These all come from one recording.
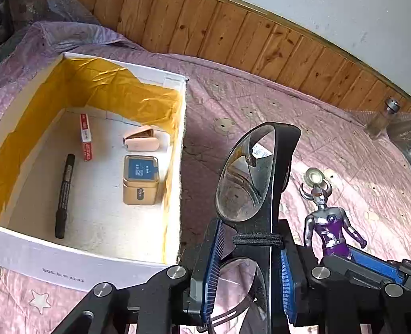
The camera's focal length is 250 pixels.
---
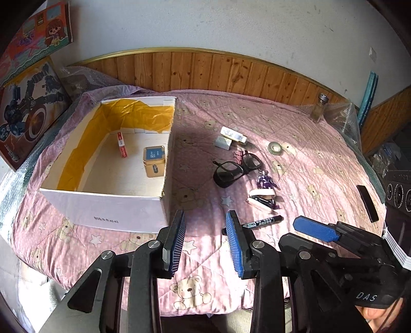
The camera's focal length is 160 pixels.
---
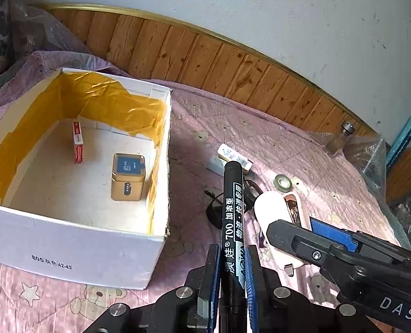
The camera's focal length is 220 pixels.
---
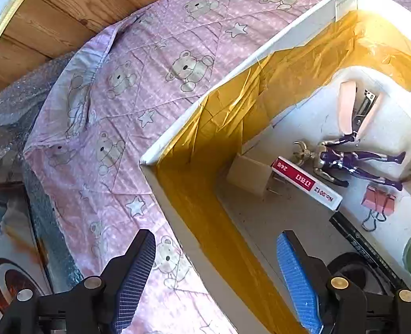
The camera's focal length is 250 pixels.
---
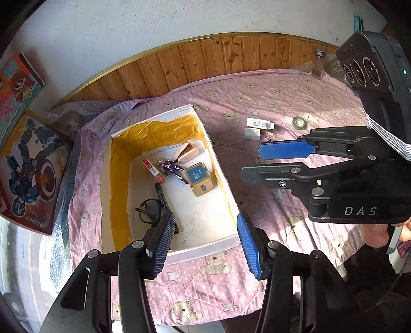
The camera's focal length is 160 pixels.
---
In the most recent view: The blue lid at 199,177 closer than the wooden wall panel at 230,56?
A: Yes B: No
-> A
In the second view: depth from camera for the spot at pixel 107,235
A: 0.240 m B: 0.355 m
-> A
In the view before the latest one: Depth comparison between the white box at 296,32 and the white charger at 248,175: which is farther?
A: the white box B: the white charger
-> B
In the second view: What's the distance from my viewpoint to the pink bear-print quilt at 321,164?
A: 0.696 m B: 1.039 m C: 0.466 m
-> C
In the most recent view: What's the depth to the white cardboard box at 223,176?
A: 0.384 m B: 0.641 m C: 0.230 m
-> C
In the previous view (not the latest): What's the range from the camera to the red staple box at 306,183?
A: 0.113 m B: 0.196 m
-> B
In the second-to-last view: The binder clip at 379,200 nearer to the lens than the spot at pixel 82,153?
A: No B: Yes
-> B
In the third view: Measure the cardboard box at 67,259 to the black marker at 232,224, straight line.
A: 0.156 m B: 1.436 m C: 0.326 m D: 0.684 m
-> A
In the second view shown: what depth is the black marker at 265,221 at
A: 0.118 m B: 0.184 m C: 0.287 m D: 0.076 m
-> C
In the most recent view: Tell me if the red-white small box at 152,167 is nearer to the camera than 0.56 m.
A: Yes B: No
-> A
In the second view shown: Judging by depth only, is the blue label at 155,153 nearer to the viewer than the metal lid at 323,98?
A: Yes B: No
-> A
